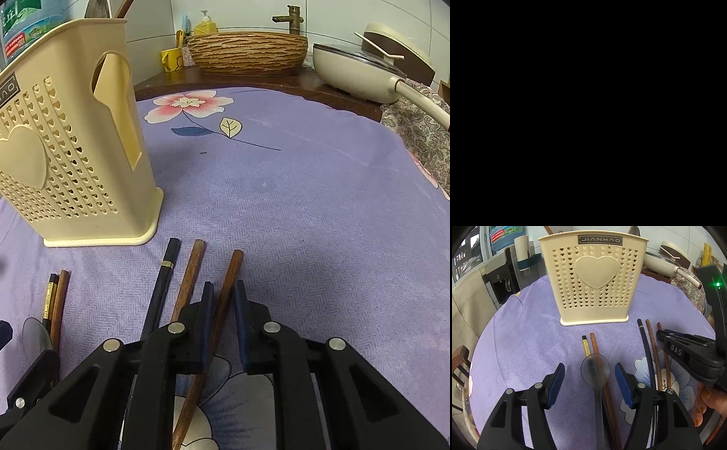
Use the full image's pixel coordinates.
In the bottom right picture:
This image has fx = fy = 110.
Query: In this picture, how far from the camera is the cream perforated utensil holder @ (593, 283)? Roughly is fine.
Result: ~13 centimeters.
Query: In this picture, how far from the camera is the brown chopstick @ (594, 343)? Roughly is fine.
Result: ~16 centimeters.
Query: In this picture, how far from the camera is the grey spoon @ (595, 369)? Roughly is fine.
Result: ~12 centimeters.
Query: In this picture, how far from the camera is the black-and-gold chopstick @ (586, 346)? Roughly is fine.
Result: ~16 centimeters.
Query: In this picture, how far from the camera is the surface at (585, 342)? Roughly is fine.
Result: ~16 centimeters.
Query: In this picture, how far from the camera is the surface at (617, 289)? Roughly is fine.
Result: ~14 centimeters.
